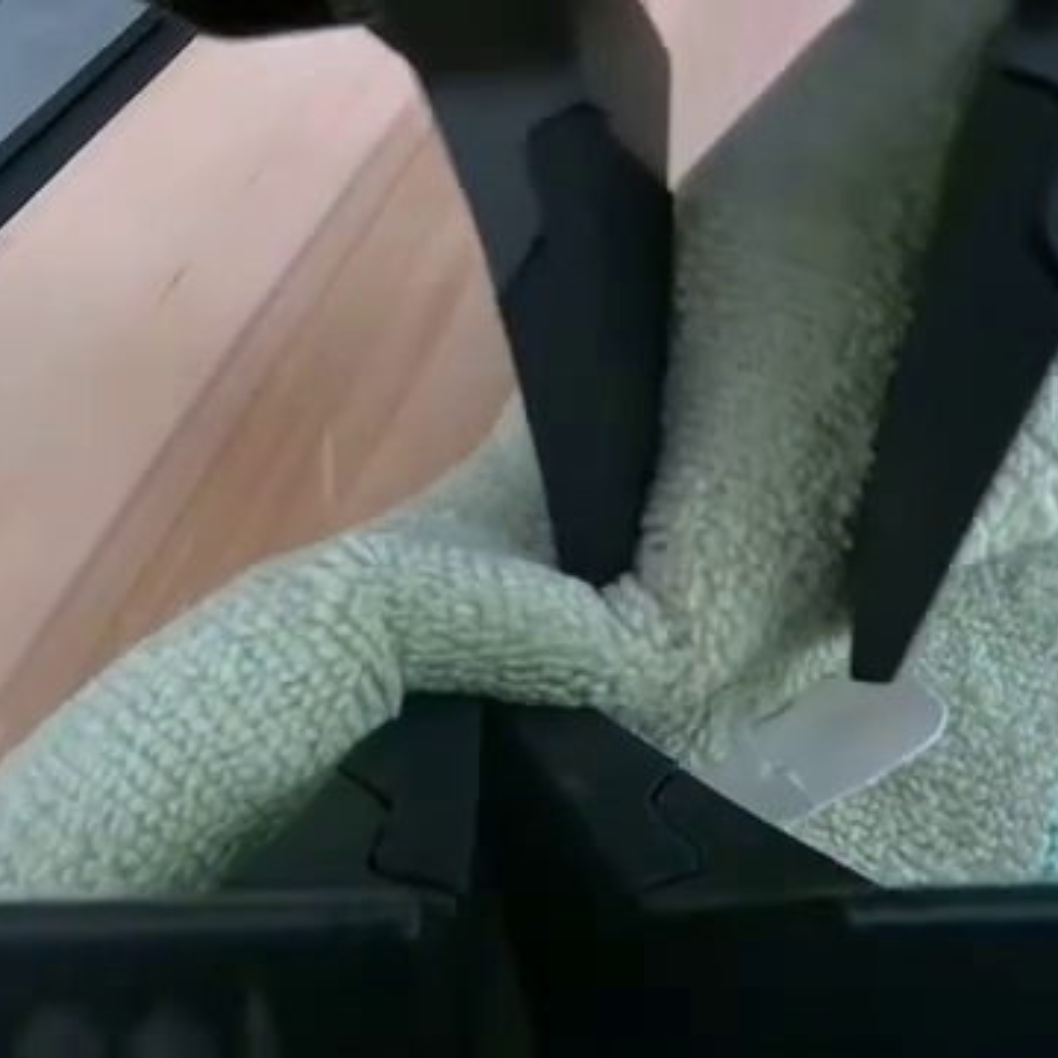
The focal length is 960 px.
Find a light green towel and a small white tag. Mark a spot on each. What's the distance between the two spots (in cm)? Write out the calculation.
Light green towel: pixel (168, 765), depth ~ 8.8 cm
Small white tag: pixel (850, 733), depth ~ 10.8 cm
Difference across the image ~ 7.2 cm
Depth difference = 10.8 - 8.8 = 2.0 cm
Total distance = sqrt(difference across the image**2 + depth difference**2) = sqrt(7.2**2 + 2.0**2) = 7.5 cm
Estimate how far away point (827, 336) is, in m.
0.106
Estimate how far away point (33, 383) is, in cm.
15.5
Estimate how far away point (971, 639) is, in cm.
11.1
